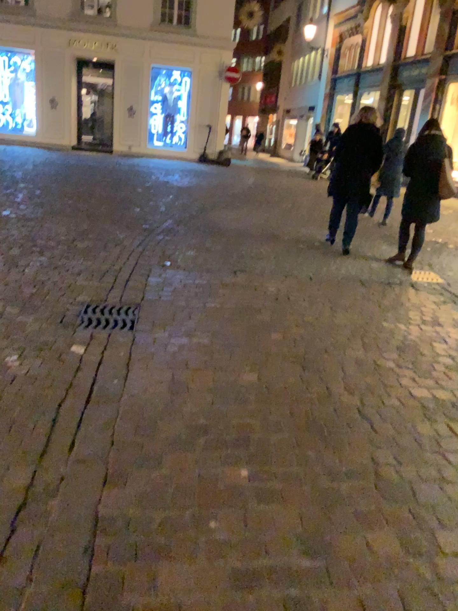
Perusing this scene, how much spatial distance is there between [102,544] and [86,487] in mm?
293

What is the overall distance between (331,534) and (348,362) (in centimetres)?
144

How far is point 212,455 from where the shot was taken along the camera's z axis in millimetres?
2074

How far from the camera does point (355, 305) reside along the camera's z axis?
4.10 m

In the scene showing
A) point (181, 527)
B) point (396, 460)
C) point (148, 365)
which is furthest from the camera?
point (148, 365)

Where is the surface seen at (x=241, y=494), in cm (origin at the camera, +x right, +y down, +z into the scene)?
(5, 72, 187)

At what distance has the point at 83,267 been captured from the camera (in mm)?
4484

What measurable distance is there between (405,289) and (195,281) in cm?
199

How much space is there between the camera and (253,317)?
143 inches

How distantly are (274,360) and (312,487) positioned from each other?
1108mm

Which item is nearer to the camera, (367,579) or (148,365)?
(367,579)

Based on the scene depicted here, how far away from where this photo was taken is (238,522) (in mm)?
1731

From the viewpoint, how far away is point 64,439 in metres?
2.12

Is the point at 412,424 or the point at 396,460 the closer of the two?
the point at 396,460

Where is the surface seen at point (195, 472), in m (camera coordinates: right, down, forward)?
(-0.13, 0.68, 1.97)

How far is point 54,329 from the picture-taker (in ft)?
10.4

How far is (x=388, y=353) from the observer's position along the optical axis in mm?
3242

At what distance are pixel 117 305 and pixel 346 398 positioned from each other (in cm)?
186

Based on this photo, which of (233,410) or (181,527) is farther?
(233,410)

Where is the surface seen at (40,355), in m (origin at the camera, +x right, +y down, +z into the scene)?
(-1.05, 0.32, 2.81)

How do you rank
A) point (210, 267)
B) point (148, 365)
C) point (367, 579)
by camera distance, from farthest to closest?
point (210, 267) → point (148, 365) → point (367, 579)

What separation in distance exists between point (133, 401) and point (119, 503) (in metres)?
0.71

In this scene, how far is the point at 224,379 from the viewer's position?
2.71 meters
